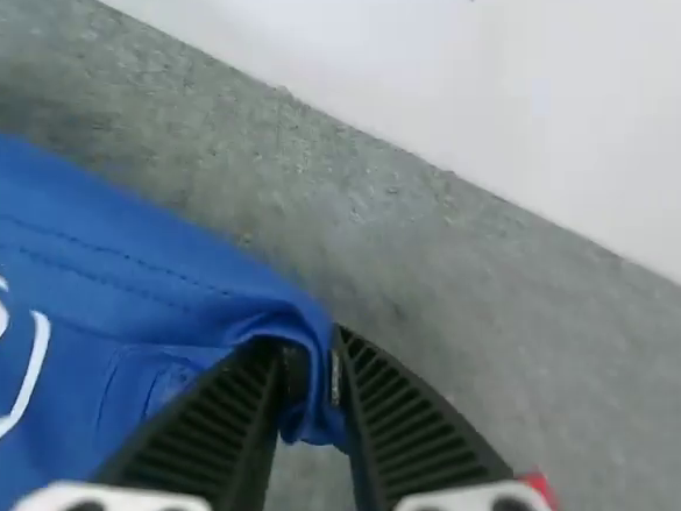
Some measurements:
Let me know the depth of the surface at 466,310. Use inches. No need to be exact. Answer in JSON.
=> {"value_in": 15}
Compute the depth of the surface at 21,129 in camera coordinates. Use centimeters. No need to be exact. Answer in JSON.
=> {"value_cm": 31}
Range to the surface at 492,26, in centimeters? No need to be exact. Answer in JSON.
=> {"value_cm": 32}
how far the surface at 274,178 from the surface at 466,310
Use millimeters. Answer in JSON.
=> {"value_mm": 168}
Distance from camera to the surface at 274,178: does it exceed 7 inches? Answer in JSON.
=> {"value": true}
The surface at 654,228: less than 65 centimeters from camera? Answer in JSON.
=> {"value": true}
